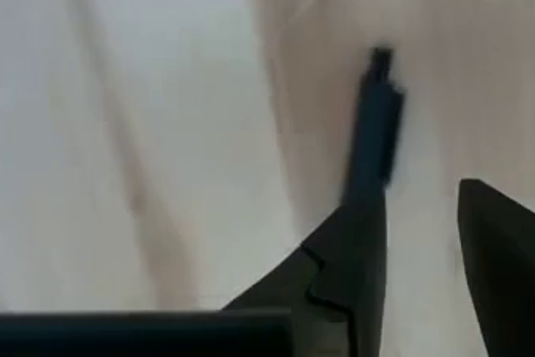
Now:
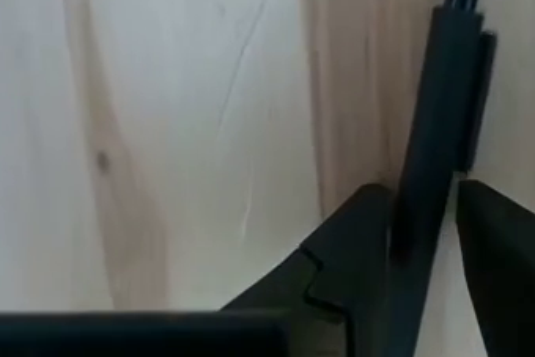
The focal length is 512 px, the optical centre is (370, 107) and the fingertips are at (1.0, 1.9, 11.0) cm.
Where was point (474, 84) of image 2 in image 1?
[389, 122]
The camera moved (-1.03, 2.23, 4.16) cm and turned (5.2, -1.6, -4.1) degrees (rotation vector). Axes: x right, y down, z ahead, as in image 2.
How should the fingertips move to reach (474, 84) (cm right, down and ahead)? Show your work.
Same point in image 1: (389, 122)
Lens distortion: small
Without the rotation = (389, 122) rotated by (-5.2, 1.6, 4.1) degrees = (401, 171)
Shift in y = 171 − 84 = 87 px
Pixels from centre = 171 − 107 = 64 px
Depth = (focal length × move down − pixels from centre × move ahead) / shift = (512 × 2.23 − 64 × 4.16) / 87 = (1141.76 − 266.24) / 87 = 875.52 / 87 = 10.1 cm
Right of the camera = (x − centre x) × depth / focal length = (474 − 370) × 10.1 / 512 = 2.1 cm
Down from the camera = (y − centre y) × depth / focal length = (84 − 107) × 10.1 / 512 = -0.5 cm
From the fingertips = (right, down, depth) − fingertips = (2.1, -0.5, 10.1) − (1.0, 1.9, 11.0) = (1.1, -2.4, -0.9) cm
Between the fingers? no
